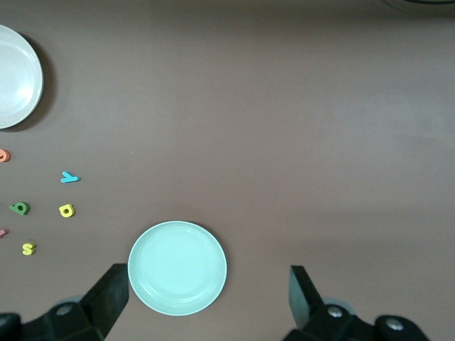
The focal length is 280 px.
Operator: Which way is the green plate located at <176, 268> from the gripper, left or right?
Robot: Left.
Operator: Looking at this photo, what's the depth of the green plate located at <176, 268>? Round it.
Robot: 0.57 m.
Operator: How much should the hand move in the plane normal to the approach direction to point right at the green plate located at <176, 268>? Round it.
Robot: 0.09 m to the left, then 0.19 m down.
